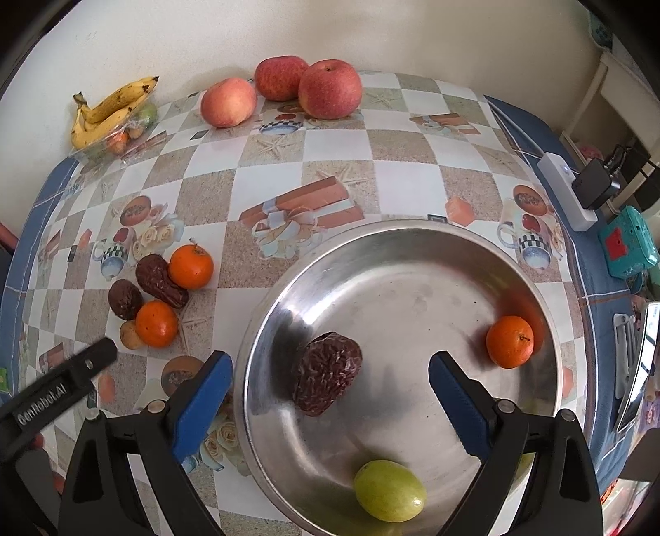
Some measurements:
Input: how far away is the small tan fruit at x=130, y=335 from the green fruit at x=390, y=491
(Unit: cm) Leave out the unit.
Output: 20.4
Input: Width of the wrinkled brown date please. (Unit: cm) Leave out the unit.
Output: 3.1
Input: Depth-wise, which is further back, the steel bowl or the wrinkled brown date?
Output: steel bowl
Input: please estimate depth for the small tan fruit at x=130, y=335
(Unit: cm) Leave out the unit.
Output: 14.7
